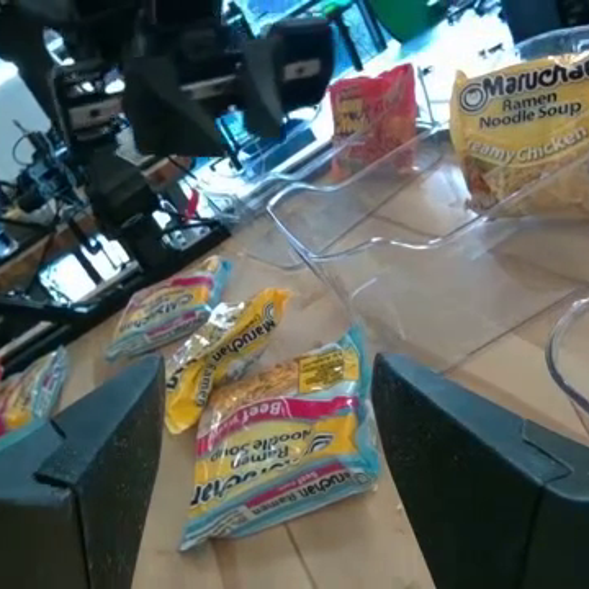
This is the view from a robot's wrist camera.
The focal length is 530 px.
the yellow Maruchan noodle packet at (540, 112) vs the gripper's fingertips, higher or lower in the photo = Higher.
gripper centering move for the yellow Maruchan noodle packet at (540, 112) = Right by 0.199 m, up by 0.045 m.
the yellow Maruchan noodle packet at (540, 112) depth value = 0.357 m.
